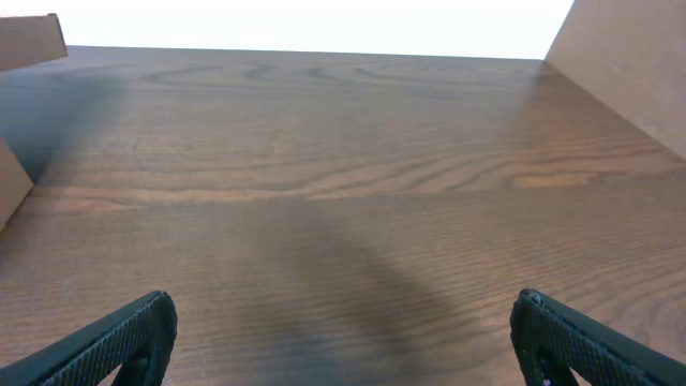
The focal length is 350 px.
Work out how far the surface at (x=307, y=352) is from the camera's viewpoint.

22.5 cm

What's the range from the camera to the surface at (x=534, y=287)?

28.0 cm

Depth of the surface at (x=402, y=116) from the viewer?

45.5 cm

